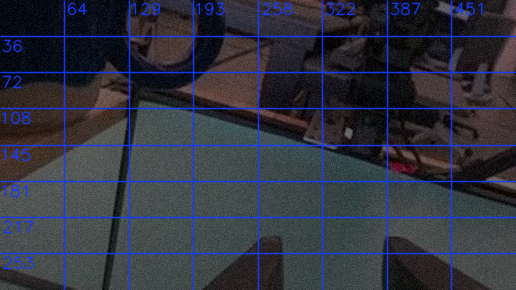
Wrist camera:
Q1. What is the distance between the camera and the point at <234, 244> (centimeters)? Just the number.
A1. 46.6

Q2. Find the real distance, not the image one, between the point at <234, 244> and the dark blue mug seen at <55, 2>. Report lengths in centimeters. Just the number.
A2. 29.3

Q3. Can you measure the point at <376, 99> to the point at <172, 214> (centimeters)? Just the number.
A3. 36.6

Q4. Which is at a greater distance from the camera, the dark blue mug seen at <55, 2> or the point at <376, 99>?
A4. point at <376, 99>

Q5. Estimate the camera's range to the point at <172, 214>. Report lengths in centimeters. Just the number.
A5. 48.9

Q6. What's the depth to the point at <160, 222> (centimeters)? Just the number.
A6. 47.2

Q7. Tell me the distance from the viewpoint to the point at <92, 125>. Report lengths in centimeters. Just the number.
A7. 27.5

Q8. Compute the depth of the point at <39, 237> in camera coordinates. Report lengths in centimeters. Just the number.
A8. 41.0

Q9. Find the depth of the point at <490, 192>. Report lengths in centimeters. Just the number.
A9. 77.5

